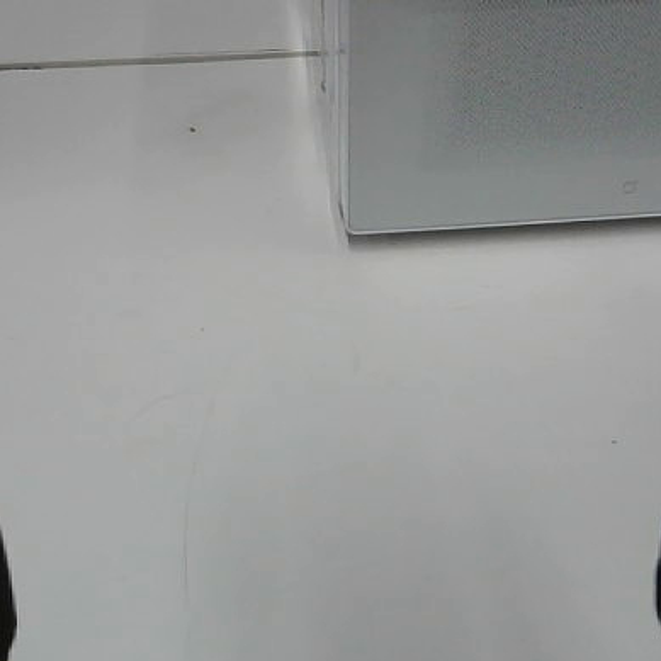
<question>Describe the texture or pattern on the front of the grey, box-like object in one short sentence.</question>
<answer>Part of its front is covered in a fine pattern of small dots.</answer>
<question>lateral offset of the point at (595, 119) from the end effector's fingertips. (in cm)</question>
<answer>15.6 cm to the right</answer>
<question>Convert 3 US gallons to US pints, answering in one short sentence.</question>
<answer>3 US gallons is equal to 24 US pints.</answer>
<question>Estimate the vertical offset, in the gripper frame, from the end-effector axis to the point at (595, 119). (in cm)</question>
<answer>3.5 cm up</answer>
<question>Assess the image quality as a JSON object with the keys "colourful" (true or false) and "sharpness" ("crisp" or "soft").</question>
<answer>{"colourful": false, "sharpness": "soft"}</answer>
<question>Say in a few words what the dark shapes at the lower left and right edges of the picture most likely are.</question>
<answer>The gripper's fingertips</answer>
